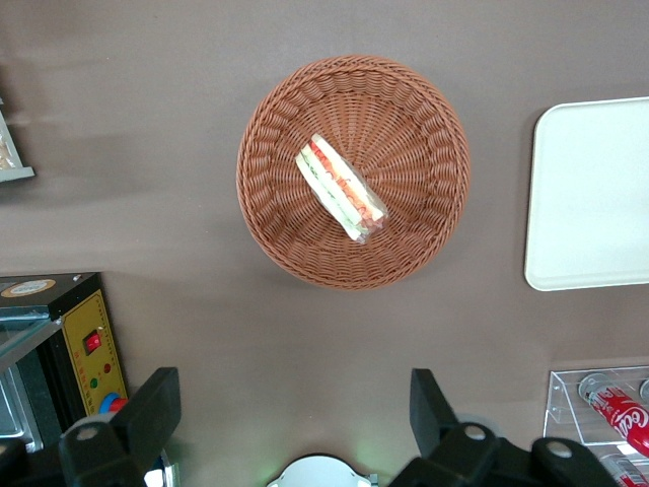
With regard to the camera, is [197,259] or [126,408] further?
[197,259]

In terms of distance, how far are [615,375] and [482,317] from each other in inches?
9.69

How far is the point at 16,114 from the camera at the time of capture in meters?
0.521

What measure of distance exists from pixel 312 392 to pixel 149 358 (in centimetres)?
27.0

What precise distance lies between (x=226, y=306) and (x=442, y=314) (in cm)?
33.3

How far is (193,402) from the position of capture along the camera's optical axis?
25.83 inches

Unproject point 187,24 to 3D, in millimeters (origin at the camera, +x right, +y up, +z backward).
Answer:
(-176, 281, -490)

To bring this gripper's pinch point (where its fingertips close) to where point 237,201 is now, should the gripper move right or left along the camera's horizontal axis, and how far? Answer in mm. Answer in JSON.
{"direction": "left", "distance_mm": 114}

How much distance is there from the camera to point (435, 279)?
1.942 ft

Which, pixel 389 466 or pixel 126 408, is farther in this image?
pixel 389 466

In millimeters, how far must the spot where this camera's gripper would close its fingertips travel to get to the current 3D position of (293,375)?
504

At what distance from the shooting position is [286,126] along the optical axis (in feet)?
1.685

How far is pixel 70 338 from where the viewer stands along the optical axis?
504mm

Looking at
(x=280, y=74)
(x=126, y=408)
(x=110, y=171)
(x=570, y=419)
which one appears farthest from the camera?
(x=570, y=419)

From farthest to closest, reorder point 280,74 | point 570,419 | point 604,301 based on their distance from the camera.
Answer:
point 570,419, point 604,301, point 280,74

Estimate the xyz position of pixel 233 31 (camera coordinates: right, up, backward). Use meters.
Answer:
(-0.118, 0.273, -0.493)

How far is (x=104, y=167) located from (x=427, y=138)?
44.1 cm

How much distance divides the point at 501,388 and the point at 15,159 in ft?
2.612

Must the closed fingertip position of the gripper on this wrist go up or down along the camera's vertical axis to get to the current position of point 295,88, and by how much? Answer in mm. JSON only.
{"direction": "up", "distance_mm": 241}

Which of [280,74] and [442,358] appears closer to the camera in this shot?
[280,74]

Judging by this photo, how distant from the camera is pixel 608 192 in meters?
0.551

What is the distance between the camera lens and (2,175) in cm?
50.6

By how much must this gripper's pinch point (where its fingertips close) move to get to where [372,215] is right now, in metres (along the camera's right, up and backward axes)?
(0.063, 0.089, -0.276)

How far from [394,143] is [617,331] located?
1.531 ft

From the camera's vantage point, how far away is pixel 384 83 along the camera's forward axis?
0.475m

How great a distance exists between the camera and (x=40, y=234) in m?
0.570

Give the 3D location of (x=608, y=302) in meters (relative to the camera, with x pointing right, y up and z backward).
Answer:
(0.435, -0.083, -0.603)
